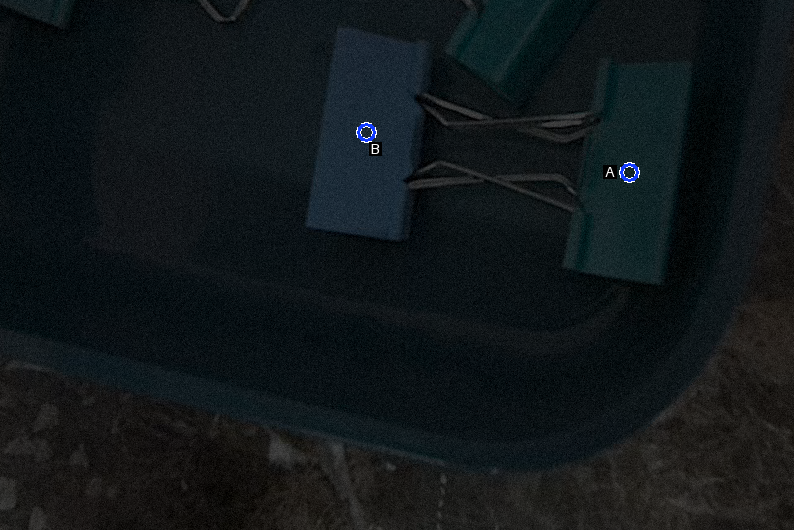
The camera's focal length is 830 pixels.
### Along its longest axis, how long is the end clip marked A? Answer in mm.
About 50 mm.

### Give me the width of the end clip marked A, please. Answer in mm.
About 24 mm.

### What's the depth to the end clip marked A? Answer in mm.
About 201 mm.

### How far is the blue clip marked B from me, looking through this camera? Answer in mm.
About 217 mm.

